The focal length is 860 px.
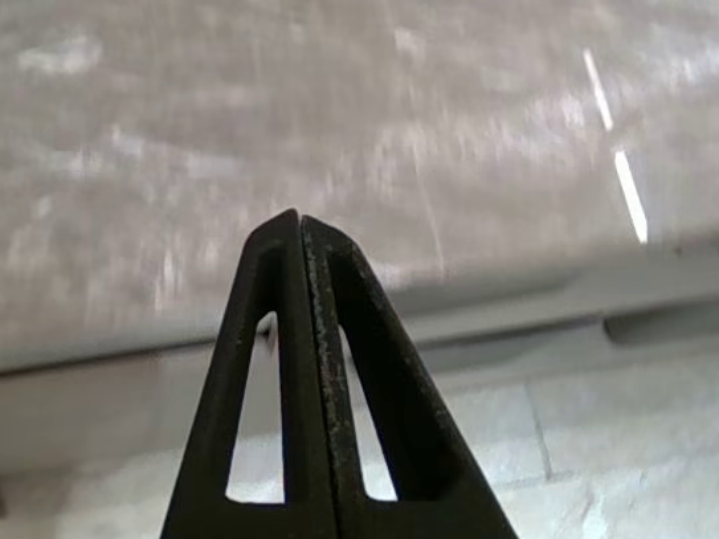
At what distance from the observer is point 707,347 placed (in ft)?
4.51

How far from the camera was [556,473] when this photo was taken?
1.28 m

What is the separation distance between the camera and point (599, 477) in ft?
4.22

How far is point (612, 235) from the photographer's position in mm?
429

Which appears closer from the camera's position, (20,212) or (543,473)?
(20,212)

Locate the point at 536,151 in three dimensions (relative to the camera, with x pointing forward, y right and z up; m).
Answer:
(0.436, 0.083, 0.057)

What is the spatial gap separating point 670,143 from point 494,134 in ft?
0.28

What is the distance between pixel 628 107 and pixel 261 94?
0.18 metres

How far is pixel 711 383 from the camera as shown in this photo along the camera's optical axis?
135.9cm

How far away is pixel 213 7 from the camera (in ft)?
1.42

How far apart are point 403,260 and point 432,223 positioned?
0.078 feet

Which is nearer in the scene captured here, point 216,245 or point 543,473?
point 216,245

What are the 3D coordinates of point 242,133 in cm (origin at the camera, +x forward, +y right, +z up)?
(41.2, -5.7, 6.5)

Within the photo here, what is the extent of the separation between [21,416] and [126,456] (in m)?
0.45

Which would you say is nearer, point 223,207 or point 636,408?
point 223,207

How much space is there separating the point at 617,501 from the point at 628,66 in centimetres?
95.4

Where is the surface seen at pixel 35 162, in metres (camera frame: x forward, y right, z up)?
(0.388, -0.153, 0.051)

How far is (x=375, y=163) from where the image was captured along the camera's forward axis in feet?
1.38

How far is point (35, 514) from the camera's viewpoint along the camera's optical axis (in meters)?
1.15

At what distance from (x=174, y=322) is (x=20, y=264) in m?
0.07

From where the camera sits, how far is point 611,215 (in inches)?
16.98
